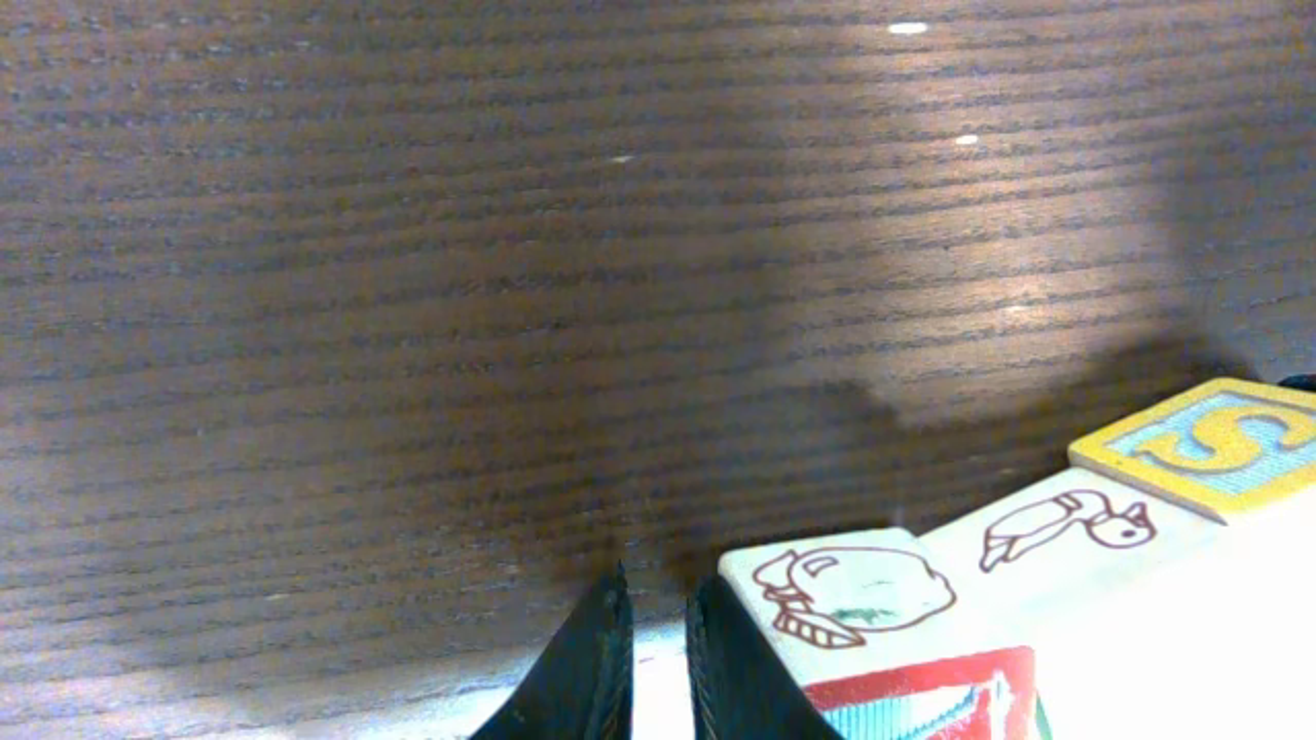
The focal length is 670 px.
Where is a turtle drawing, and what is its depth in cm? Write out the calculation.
Pixel: (848, 593)
Edge pixels: (763, 598), (955, 598)
Apparent span = 955 − 763 = 192 px
Real span ≈ 2.4 cm
Depth = focal length × real span ÷ apparent span = 670 × 2.4 ÷ 192 = 8.4 cm
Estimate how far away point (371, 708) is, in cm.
9.4
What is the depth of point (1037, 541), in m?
0.092
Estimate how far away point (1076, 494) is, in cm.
9.9
